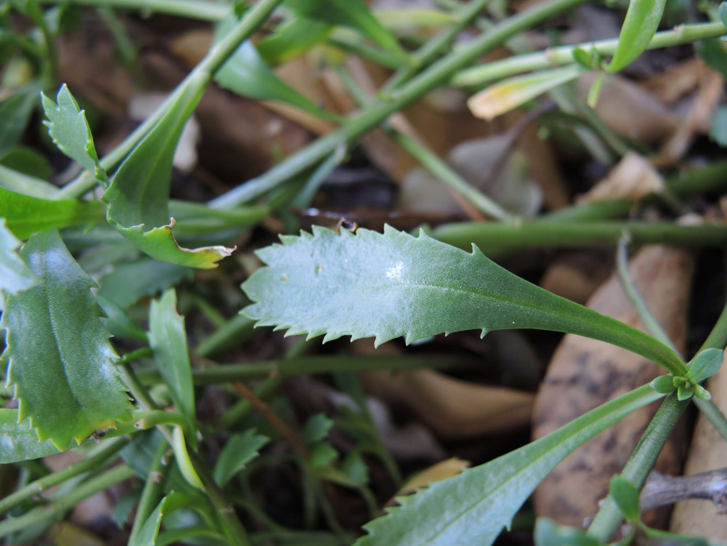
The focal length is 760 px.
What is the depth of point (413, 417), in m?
0.217
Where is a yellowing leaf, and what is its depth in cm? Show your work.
Position in the image: (519, 91)
Endpoints: (470, 110), (580, 68)
Apparent span = √((580 - 470)² + (110 - 68)²) = 118 px
True span ≈ 2.7 cm
Depth = focal length · true span / apparent span = 760 · 2.7 / 118 = 17.4 cm
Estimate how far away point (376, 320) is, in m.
0.130
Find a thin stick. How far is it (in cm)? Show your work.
Position in the image: (273, 418)
Endpoints: (234, 382), (310, 456)
Apparent span = √((310 - 234)² + (456 - 382)²) = 106 px
True span ≈ 2.4 cm
Depth = focal length · true span / apparent span = 760 · 2.4 / 106 = 17.2 cm
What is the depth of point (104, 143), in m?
0.233
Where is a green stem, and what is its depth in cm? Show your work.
Position in the image: (297, 368)
Endpoints: (137, 376), (460, 362)
Apparent span = √((460 - 137)² + (376 - 362)²) = 323 px
True span ≈ 7.4 cm
Depth = focal length · true span / apparent span = 760 · 7.4 / 323 = 17.4 cm
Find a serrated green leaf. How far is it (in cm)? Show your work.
Position in the image: (413, 294)
Endpoints: (256, 272), (682, 363)
Apparent span = √((682 - 256)² + (363 - 272)²) = 436 px
True span ≈ 7.6 cm
Depth = focal length · true span / apparent span = 760 · 7.6 / 436 = 13.2 cm
